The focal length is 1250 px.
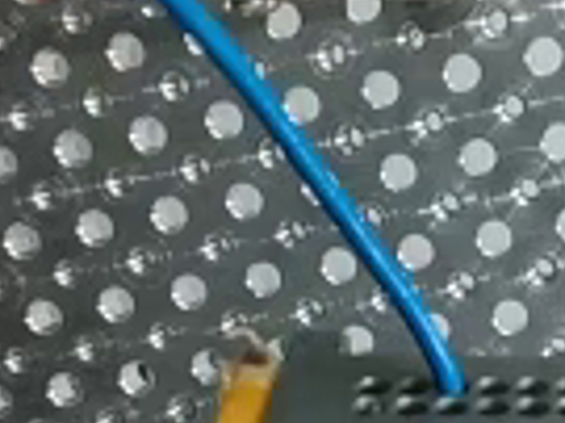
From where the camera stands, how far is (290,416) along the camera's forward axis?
117mm

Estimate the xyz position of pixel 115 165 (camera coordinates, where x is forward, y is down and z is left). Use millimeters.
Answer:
(329, -11, 41)

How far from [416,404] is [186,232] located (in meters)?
0.21

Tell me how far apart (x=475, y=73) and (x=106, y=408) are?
13.2cm

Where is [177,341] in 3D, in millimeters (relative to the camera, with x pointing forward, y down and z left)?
(332, 34, 27)

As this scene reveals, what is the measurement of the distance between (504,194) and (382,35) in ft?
0.16

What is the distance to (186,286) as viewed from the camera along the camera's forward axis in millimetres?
330

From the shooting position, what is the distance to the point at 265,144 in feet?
1.04

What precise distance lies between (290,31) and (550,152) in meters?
0.07

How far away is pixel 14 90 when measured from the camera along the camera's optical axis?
1.095 ft

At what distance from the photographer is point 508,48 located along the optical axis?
29.8cm

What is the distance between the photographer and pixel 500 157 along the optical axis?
0.30 m

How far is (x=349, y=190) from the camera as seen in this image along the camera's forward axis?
312 mm

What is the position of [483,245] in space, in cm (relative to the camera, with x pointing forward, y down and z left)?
(30.6, 0.8, -4.9)

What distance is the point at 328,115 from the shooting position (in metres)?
0.31

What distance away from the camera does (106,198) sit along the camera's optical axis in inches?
13.03

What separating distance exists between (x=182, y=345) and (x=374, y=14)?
98 millimetres

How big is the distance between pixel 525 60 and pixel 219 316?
101 millimetres
